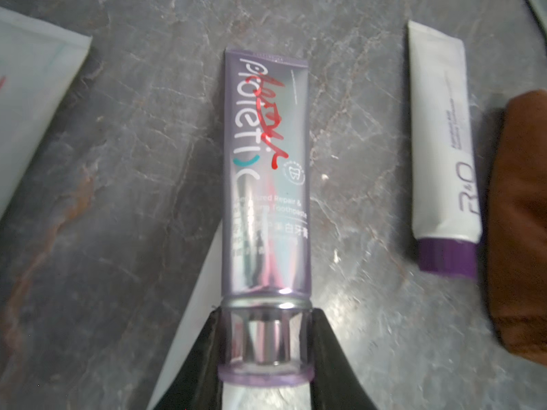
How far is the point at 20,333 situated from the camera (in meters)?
0.10

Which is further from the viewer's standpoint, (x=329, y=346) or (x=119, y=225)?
(x=119, y=225)

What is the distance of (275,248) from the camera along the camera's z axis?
0.09 m

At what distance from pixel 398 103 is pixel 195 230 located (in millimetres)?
159

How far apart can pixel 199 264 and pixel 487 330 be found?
19.7cm

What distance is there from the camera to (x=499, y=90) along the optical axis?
19.2 cm

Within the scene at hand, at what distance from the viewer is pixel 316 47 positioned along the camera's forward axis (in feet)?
0.51

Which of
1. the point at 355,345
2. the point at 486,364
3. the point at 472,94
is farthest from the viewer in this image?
the point at 472,94

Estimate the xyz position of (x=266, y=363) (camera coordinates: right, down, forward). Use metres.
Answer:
(-0.002, 0.048, 0.076)

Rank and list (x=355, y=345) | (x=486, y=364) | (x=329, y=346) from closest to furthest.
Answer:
(x=329, y=346) → (x=355, y=345) → (x=486, y=364)

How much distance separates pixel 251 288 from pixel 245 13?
0.504 feet

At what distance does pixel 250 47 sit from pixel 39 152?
0.417 feet

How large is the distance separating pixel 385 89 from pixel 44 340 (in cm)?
23.8

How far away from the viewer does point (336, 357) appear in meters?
0.07

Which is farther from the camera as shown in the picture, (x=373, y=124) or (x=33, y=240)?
(x=373, y=124)

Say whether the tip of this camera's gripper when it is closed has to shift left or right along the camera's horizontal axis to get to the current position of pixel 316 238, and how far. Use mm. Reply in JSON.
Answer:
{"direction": "right", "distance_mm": 30}

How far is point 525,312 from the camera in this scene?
151 mm

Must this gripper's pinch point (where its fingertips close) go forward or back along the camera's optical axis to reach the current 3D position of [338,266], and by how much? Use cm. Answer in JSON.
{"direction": "forward", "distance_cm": 4.6}

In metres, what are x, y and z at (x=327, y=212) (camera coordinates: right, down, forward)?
(0.033, 0.004, 0.144)

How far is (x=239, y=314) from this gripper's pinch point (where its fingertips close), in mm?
21

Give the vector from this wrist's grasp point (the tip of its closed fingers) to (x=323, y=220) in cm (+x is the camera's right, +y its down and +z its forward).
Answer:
(3.4, -4.0, 4.7)

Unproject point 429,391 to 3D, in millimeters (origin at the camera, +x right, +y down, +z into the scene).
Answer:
(97, 109, 149)

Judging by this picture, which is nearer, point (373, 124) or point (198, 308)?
point (198, 308)

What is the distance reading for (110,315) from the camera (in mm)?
111

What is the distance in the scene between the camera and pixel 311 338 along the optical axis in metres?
0.08

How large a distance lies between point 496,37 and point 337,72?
0.524ft

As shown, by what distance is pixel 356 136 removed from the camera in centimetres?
15.4
